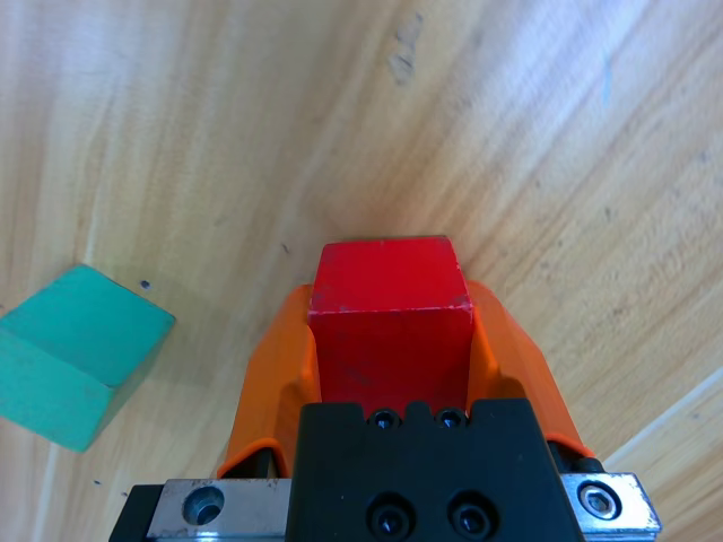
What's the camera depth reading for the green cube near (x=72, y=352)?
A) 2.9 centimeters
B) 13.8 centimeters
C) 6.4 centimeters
B) 13.8 centimeters
